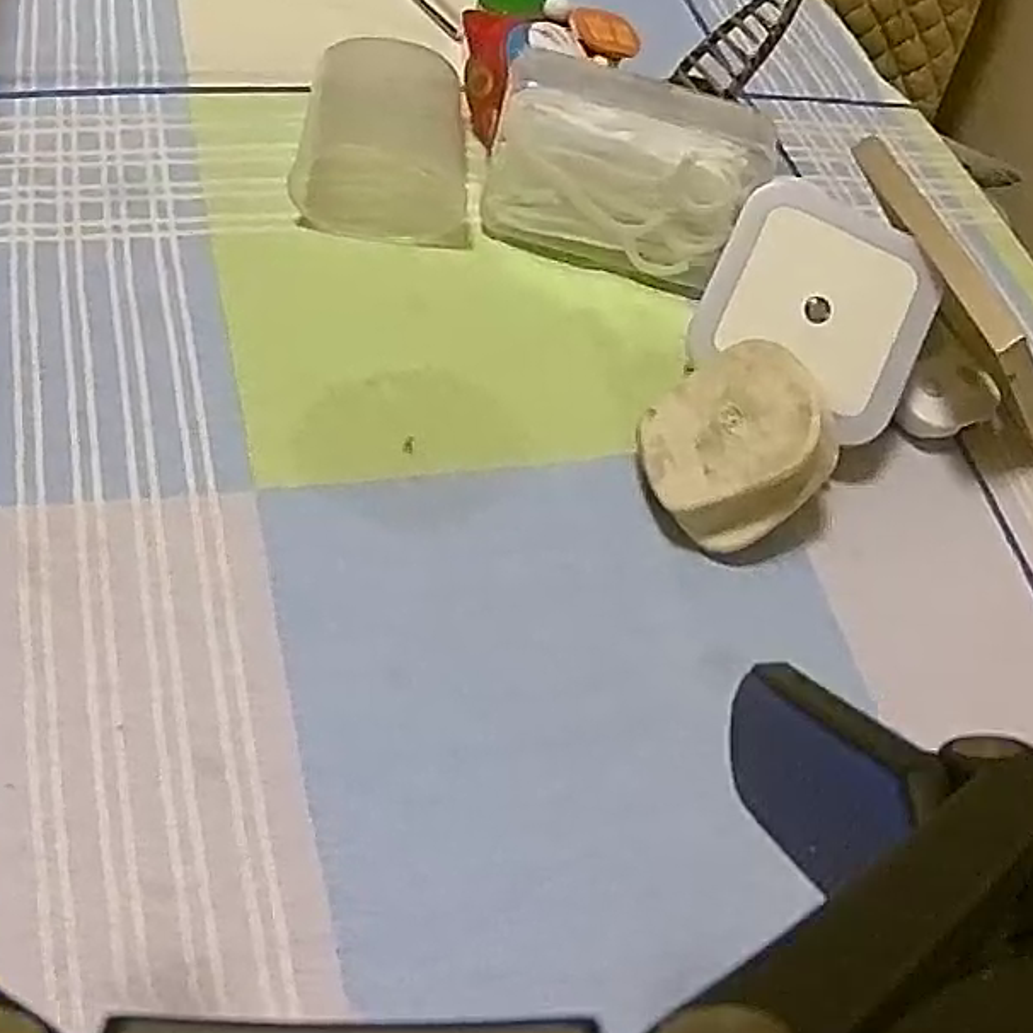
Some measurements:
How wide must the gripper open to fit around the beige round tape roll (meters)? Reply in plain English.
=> A grasp on the beige round tape roll requires a jaw opening of about 0.05m.
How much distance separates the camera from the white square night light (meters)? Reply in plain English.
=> The camera sees the white square night light at a depth of 0.35m.
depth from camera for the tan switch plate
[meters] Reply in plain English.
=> The photo places the tan switch plate at a depth of 0.33m.
